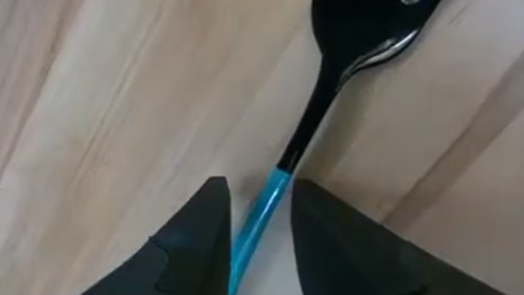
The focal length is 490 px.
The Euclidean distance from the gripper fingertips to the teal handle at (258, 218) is 0.5 centimetres.
